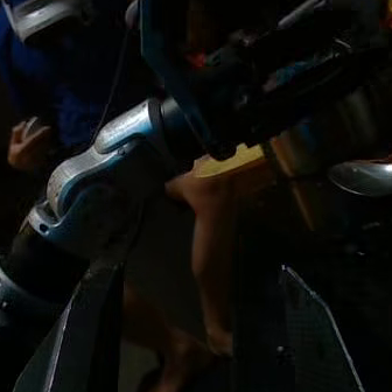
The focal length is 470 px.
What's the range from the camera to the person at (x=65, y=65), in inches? 40.4
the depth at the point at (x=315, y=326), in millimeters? 89
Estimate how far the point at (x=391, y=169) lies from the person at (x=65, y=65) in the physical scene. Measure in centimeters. 83.8
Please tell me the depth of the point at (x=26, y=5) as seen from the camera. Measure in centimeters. 100.0
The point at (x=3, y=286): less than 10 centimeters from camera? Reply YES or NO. NO
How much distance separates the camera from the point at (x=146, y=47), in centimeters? 28.2
